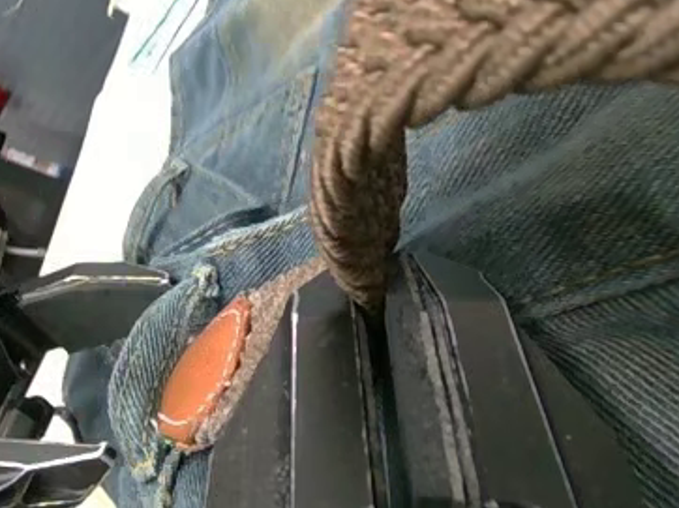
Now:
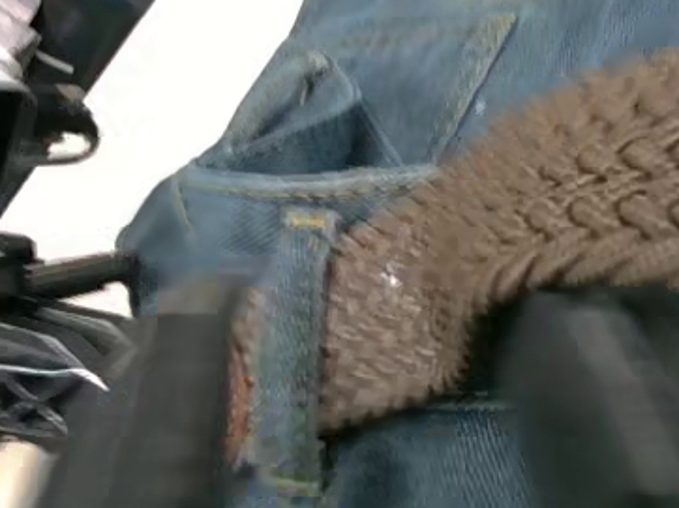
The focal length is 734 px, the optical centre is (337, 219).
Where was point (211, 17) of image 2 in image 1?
[120, 162]
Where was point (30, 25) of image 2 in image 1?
out of view
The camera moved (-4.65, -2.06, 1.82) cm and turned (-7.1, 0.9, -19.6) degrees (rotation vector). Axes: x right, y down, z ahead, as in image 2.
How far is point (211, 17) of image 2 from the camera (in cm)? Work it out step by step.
In image 1: (120, 162)
Lens distortion: small
With the camera's turn undone = (120, 162) rotated by (7.1, -0.9, 19.6) degrees = (151, -4)
Parallax in x = 151 - 211 = -60 px
Pixels from centre = 151 - 337 = -186 px
Depth = (focal length * move right - pixels from centre * move ahead) / parallax = (734 * (-4.65) - (-186) * 1.82) / (-60) = (-3413.1 - (-338.52)) / (-60) = -3074.58 / (-60) = 51.2 cm
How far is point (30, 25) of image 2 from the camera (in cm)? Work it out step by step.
In image 1: out of view, so can't triangulate
Depth ≈ 130.4 cm
